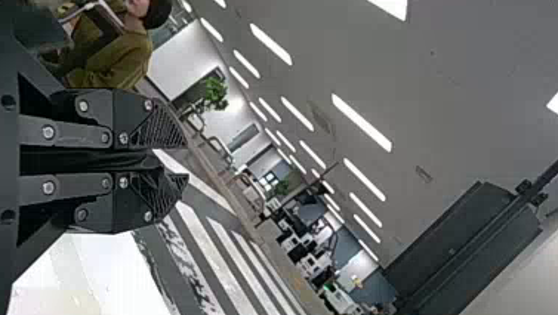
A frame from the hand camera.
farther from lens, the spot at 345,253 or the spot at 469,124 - the spot at 345,253
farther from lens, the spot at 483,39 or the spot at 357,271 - the spot at 357,271
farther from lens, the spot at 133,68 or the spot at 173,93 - the spot at 173,93
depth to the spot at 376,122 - 4.43 metres
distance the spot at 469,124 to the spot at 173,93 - 6.33 metres
